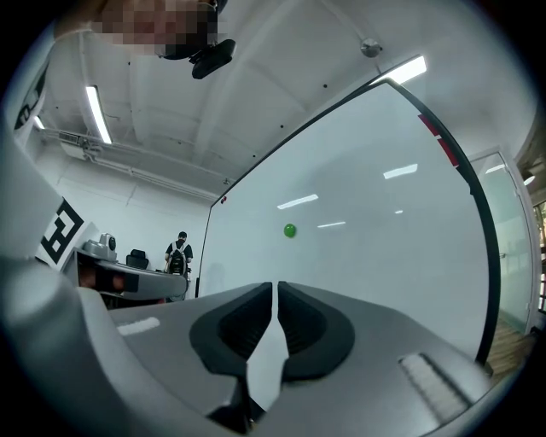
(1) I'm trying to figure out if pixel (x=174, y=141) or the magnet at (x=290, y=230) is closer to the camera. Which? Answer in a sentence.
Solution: When pixel (x=174, y=141) and the magnet at (x=290, y=230) are compared by distance to the camera, the closer is the magnet at (x=290, y=230).
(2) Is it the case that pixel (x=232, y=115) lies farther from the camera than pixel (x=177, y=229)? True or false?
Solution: False
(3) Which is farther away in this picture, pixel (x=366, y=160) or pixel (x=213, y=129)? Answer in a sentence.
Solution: Comparing pixel (x=213, y=129) and pixel (x=366, y=160), the more distant object is pixel (x=213, y=129).
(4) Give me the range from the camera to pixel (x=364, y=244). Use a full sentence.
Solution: The distance between the camera and pixel (x=364, y=244) comes out to 16.6 cm.
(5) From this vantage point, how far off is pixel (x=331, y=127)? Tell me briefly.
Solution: Pixel (x=331, y=127) has a depth from the camera of 25.9 cm.
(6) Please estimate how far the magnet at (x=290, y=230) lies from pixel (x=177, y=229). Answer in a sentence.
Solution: The Euclidean distance from the magnet at (x=290, y=230) to pixel (x=177, y=229) measures 321.5 cm.
